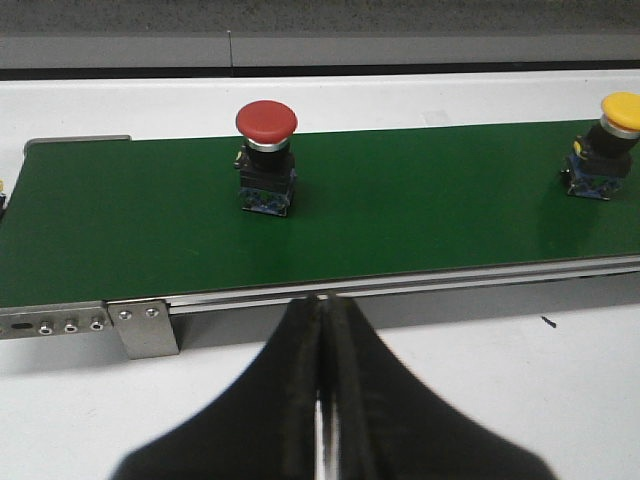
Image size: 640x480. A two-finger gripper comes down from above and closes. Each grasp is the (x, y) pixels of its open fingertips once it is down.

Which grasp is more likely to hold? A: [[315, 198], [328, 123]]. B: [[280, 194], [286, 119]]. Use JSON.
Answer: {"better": "B", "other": "misses"}

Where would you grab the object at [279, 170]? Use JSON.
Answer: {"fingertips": [[222, 149], [312, 157]]}

